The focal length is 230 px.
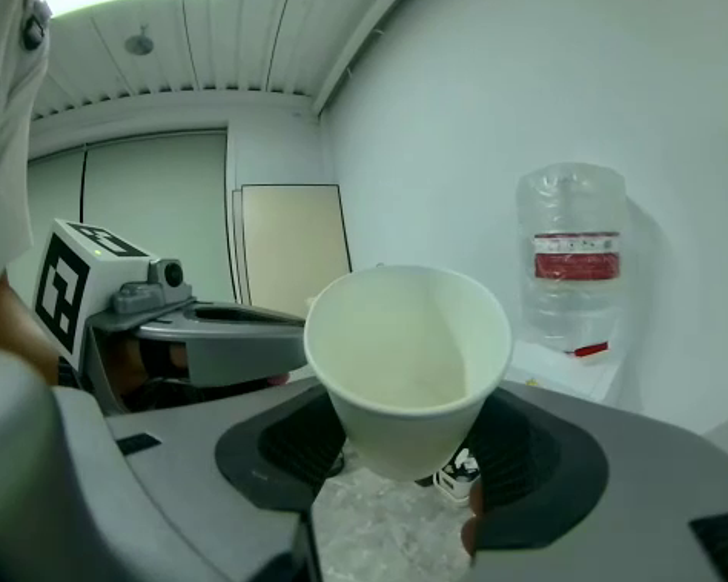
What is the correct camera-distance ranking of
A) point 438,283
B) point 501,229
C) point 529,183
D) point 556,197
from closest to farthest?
point 438,283, point 556,197, point 529,183, point 501,229

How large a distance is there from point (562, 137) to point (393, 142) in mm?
974

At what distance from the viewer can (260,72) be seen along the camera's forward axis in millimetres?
1605

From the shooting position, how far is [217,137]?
203.7cm

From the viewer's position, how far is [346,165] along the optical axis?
184.5cm

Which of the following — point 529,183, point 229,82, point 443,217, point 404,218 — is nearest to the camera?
point 529,183

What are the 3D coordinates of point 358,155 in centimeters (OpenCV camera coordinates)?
(-6.8, -103.6, 161.8)

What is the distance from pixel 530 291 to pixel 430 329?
494 mm

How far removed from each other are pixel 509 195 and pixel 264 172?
217.7 cm

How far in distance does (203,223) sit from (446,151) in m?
2.323

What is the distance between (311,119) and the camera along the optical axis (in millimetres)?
2162

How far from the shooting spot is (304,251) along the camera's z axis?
6.528ft

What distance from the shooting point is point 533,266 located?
16.82 inches

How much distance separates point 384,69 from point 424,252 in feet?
4.161

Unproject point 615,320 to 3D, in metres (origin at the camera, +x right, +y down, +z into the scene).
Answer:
(0.539, 0.085, 0.334)

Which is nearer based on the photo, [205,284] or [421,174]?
[421,174]

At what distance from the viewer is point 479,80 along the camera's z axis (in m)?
0.602

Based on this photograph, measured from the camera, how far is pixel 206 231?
211.1 centimetres

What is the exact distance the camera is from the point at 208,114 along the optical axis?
1.781 metres

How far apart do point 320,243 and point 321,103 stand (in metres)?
1.513

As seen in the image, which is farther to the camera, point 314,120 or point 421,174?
point 314,120

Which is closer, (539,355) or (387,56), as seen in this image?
(539,355)

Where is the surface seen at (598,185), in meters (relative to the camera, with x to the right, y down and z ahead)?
(0.458, -0.201, 0.287)
